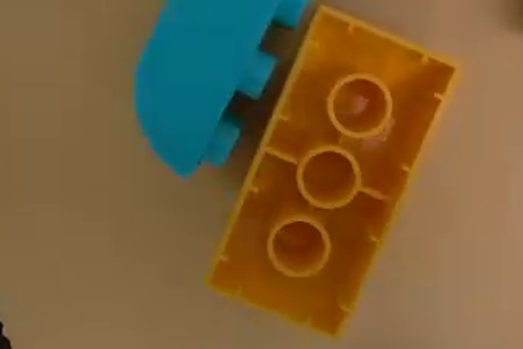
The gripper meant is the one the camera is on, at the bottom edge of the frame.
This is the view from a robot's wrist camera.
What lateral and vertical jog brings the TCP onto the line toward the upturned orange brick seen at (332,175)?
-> Right by 1.2 centimeters, up by 0.4 centimeters
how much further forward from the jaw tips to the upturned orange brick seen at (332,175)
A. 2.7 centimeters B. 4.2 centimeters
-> B. 4.2 centimeters
